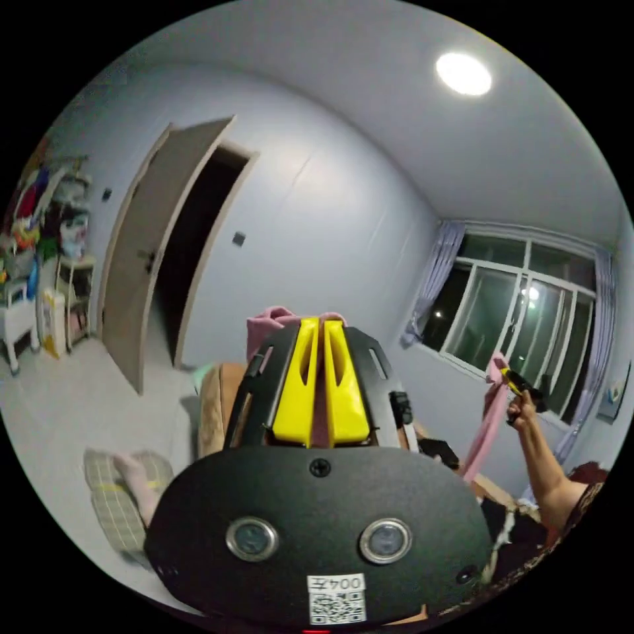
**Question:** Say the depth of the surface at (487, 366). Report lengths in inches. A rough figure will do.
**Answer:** approx. 72 inches

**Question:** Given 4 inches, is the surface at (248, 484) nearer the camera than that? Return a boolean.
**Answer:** true

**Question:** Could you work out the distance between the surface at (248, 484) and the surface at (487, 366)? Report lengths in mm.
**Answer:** approx. 2873 millimetres

